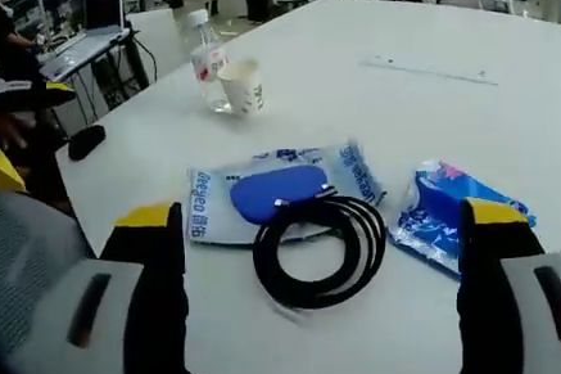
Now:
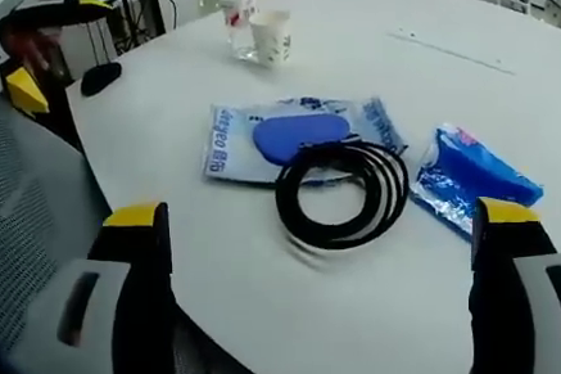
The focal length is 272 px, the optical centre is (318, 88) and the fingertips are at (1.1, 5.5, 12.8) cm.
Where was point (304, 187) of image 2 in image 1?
[284, 246]
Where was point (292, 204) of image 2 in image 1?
[271, 266]
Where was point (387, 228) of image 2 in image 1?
[369, 278]
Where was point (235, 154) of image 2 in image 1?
[215, 217]
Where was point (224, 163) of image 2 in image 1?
[204, 228]
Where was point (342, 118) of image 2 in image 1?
[318, 168]
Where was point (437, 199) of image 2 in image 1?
[420, 242]
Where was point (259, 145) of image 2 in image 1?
[238, 206]
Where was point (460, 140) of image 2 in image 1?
[442, 176]
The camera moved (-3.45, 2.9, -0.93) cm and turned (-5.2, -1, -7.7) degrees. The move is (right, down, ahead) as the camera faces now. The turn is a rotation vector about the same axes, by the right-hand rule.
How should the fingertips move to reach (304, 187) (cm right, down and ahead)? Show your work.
Match in image 1: (284, 246)
Lens distortion: too large to triangulate
Depth by eye ≈ 25.3 cm
Right of the camera ≈ -1.4 cm
Down from the camera ≈ 9.7 cm
Offset = (right, down, depth) − fingertips = (-1.4, 9.7, 25.3) − (1.1, 5.5, 12.8) = (-2.5, 4.2, 12.5) cm
Between the fingers? no
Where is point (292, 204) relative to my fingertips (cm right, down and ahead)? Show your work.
Match in image 1: (271, 266)
Lens distortion: too large to triangulate
Depth by eye ≈ 22.2 cm
Right of the camera ≈ -2.3 cm
Down from the camera ≈ 10.3 cm
Offset = (right, down, depth) − fingertips = (-2.3, 10.3, 22.2) − (1.1, 5.5, 12.8) = (-3.4, 4.8, 9.4) cm
Between the fingers? no
